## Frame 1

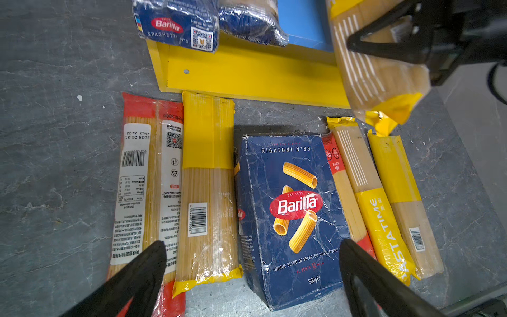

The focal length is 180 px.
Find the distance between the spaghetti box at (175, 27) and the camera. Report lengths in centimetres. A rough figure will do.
15 centimeters
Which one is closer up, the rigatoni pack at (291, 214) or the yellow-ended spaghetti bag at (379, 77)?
The yellow-ended spaghetti bag
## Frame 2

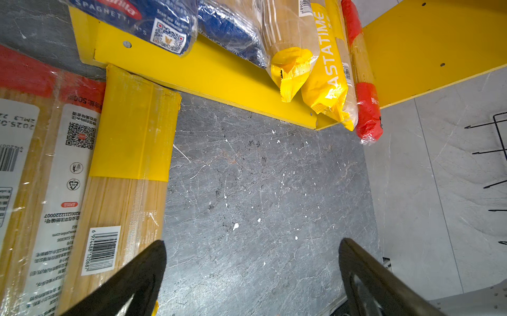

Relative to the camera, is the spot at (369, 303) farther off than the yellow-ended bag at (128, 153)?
No
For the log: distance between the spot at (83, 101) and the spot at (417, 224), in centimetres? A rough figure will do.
92 centimeters
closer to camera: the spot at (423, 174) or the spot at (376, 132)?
The spot at (376, 132)
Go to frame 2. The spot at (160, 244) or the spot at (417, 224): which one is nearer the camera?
The spot at (160, 244)
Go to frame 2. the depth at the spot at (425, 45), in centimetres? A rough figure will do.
34 centimeters
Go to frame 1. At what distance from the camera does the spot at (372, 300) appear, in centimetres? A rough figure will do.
8 centimeters
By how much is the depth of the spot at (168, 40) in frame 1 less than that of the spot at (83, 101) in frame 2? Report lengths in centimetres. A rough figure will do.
3 centimeters
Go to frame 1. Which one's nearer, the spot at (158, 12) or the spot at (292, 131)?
The spot at (158, 12)
